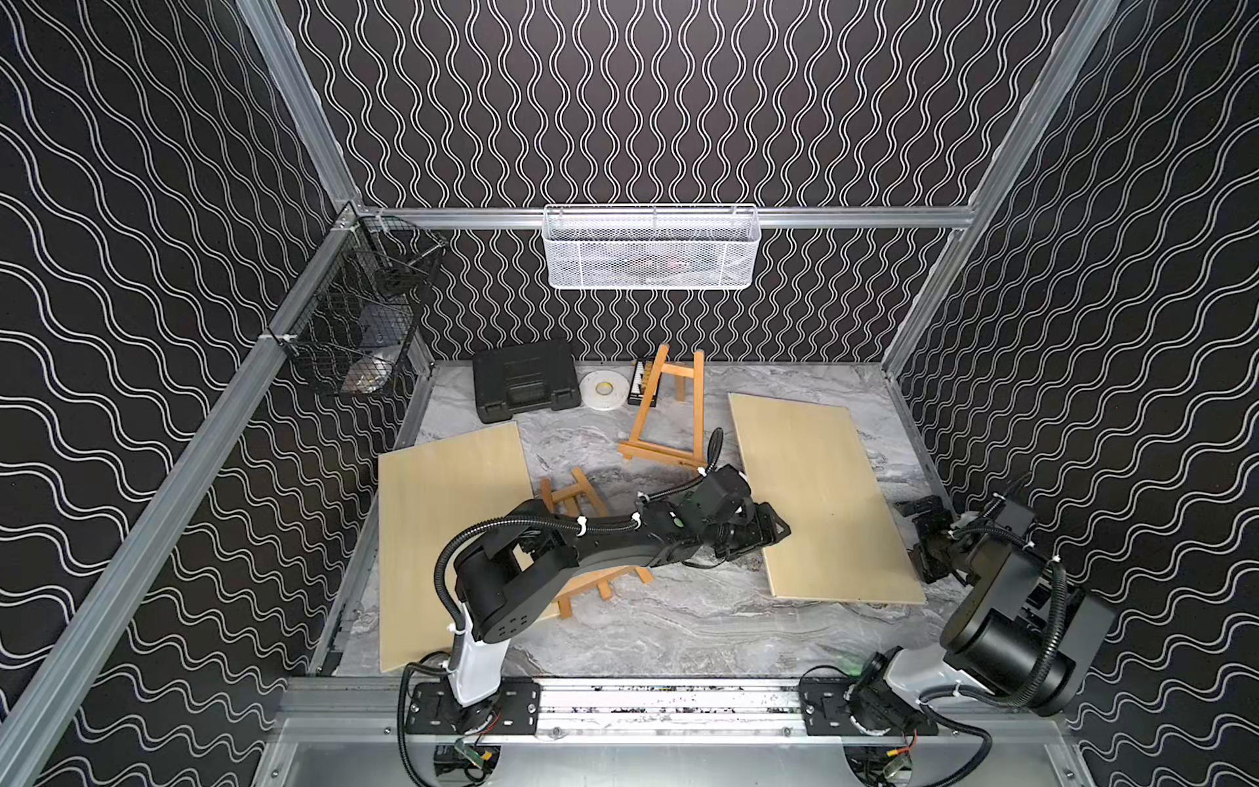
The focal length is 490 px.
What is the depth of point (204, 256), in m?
0.617
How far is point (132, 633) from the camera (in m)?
0.531
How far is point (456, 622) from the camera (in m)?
0.525
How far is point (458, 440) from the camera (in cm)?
109.5
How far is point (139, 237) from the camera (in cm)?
53.3
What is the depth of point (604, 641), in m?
0.827
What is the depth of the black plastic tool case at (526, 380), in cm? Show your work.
True size ≈ 23.1 cm
Opposite edges: (476, 389), (575, 370)
Size in the image = √((575 - 476)² + (389 - 370)²) = 101 px
Distance = focal length · true size / size in the image = 490 · 23.1 / 101 = 112.1 cm
